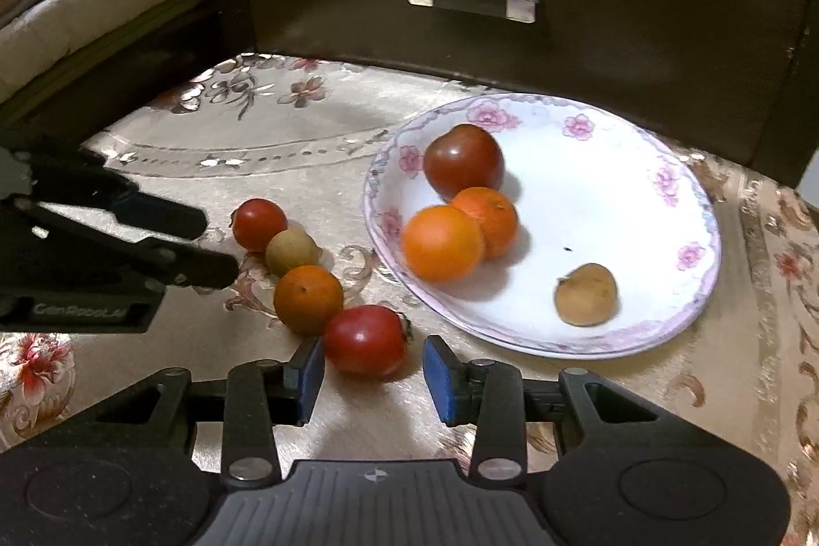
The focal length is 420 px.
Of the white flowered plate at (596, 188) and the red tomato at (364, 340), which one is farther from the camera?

The white flowered plate

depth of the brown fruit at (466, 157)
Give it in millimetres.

199 millimetres

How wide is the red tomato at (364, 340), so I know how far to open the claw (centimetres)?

3.2 centimetres

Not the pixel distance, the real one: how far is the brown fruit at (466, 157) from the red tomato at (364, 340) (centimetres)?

10.1 centimetres

